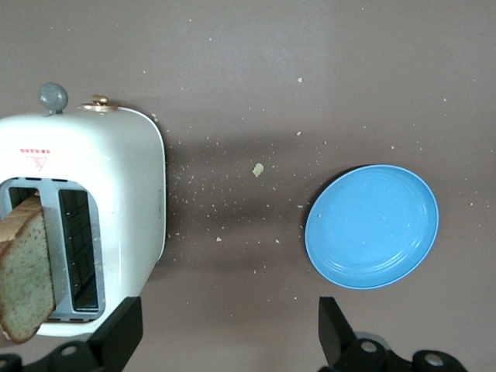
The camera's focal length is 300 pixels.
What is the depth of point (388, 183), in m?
0.434
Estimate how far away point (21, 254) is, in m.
0.239
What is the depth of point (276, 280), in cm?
48.2
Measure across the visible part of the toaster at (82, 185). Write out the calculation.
Actual span ≈ 24.7 cm
Edge pixels: (82, 104), (82, 333)
Span in the image = 333 - 104 = 229 px
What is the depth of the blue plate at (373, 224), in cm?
43.7
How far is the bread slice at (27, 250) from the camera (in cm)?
25.5
